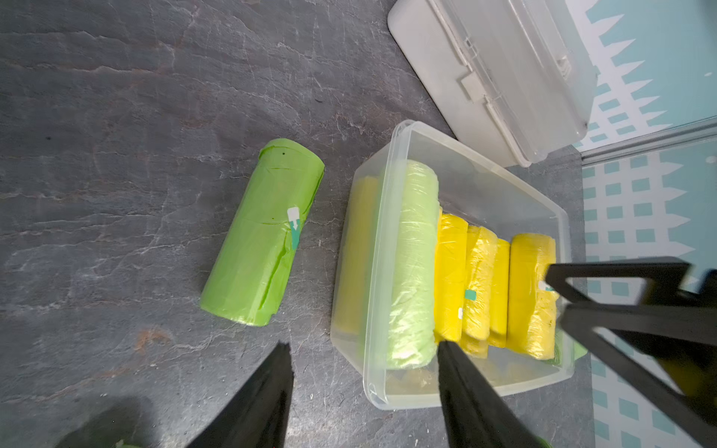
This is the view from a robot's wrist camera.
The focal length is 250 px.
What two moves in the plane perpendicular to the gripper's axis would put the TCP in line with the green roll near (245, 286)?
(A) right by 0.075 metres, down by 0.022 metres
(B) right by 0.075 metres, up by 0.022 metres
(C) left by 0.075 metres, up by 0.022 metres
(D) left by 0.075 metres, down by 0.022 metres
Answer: D
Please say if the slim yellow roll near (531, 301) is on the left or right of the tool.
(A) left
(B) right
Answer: B
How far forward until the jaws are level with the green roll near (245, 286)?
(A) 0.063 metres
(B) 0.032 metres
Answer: A
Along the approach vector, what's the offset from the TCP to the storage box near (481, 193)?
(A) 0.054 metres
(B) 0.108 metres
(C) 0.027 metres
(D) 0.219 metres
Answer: D
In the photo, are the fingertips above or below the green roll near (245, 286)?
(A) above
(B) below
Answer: B
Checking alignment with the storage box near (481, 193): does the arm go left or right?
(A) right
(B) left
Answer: A
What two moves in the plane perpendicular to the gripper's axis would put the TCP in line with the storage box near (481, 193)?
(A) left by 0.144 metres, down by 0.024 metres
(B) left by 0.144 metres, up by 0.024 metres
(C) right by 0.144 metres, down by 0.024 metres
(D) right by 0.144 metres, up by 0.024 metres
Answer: C
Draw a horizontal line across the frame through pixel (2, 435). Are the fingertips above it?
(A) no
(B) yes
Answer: B
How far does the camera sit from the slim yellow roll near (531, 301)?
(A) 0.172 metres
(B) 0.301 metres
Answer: B
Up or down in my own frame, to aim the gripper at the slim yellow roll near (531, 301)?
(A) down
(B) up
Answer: A
